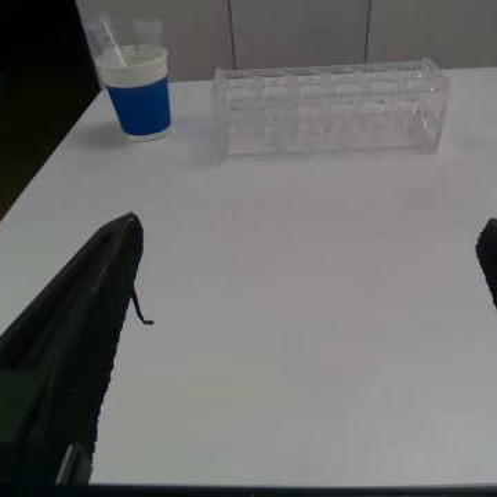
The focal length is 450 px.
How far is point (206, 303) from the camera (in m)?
0.333
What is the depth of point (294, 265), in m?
0.358
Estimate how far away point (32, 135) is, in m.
2.338
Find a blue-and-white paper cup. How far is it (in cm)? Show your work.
Position in the image: (135, 80)
Endpoints: (130, 45), (136, 140)
Size in pixels = sqrt((136 - 130)^2 + (140 - 45)^2) = 95 px
Real size: about 10.7 cm
Depth = focal length * real size / size in pixels = 450 * 10.7 / 95 = 50.7 cm
